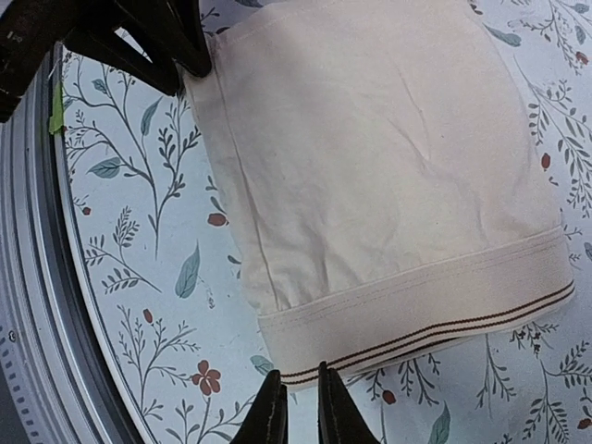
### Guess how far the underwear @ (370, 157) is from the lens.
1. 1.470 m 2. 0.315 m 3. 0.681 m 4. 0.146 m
4

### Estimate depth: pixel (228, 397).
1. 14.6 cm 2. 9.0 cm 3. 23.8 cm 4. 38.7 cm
1

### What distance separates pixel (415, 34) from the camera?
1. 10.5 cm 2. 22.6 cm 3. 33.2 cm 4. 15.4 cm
4

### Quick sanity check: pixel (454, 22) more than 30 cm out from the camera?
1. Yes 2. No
2

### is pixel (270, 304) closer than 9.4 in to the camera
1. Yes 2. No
1

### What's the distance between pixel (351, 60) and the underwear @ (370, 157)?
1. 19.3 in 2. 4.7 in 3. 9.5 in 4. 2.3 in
4

